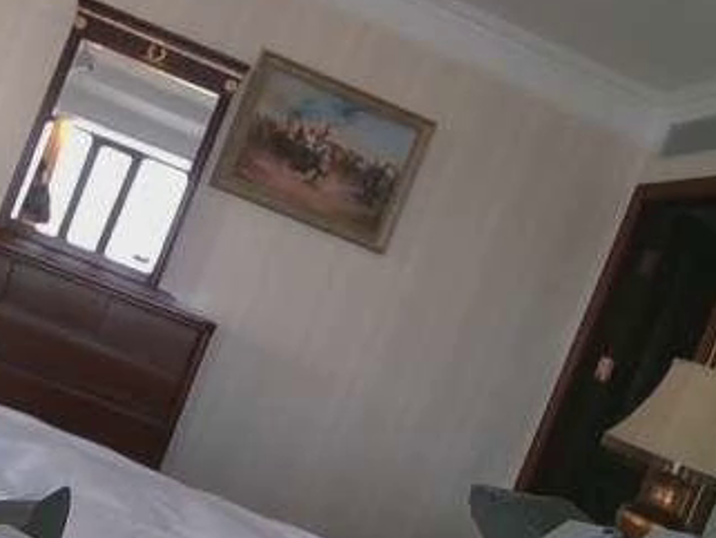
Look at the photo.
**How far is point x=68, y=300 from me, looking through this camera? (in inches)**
The depth of point x=68, y=300 is 120.6 in.

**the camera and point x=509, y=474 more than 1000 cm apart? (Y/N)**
N.

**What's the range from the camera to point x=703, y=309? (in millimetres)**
The depth of point x=703, y=309 is 3750 mm.

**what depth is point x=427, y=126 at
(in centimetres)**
Point x=427, y=126 appears at a camera distance of 388.1 cm.

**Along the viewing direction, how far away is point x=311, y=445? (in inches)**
From where the picture was taken, point x=311, y=445 is about 148.7 in away.

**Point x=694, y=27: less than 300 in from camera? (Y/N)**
Y.

